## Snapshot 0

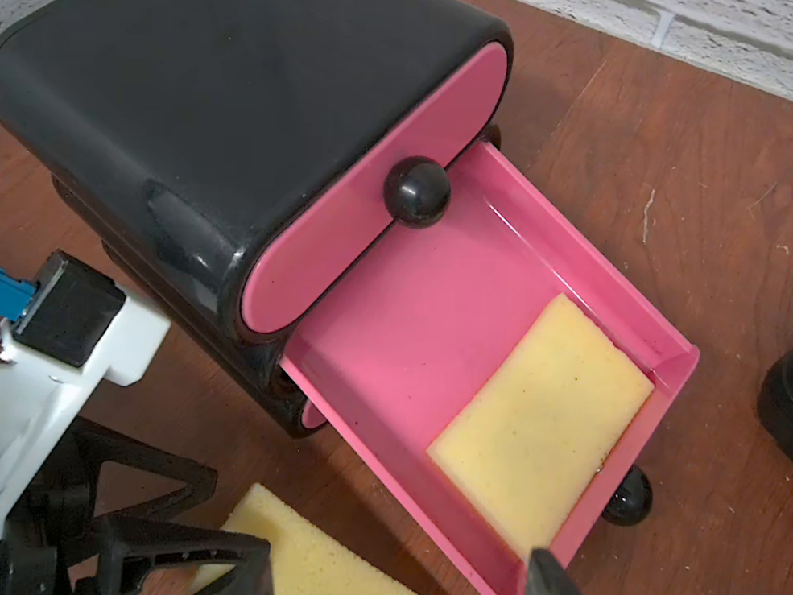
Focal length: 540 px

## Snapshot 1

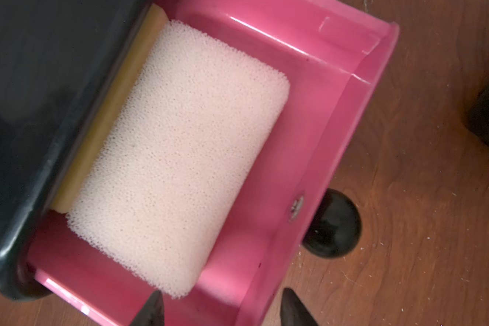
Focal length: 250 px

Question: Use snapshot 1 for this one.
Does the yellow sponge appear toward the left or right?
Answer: Left.

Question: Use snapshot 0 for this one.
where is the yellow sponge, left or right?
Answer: Right.

